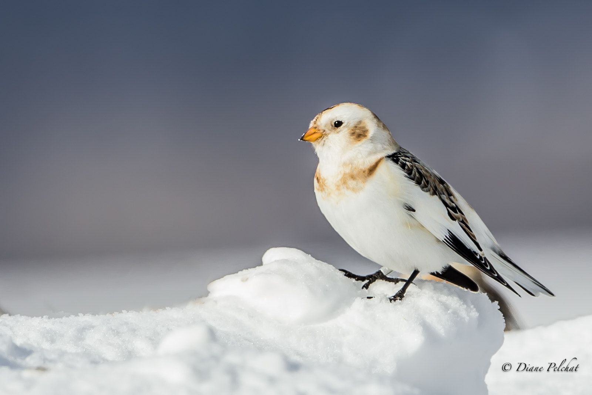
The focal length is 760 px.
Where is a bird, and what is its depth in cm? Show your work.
Pixel: (401, 207)
Edges: (308, 129), (552, 296)
Span in the image = √((552 − 308)² + (296 − 129)²) = 296 px
True span ≈ 15.2 cm
Distance from the camera = focal length × true span ÷ span in the image = 760 × 15.2 ÷ 296 = 39.0 cm
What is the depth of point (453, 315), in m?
0.361
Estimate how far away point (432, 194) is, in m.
0.397
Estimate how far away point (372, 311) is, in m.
0.353
